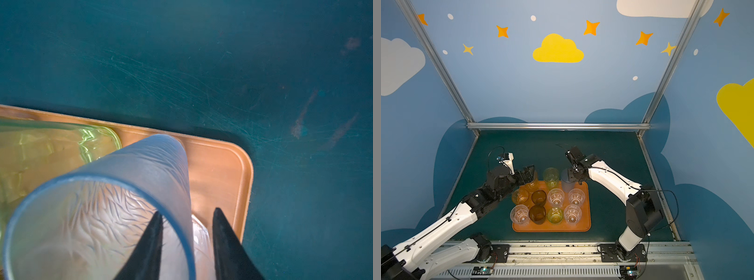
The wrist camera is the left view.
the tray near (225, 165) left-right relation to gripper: Right
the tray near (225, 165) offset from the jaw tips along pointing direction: 97 millimeters
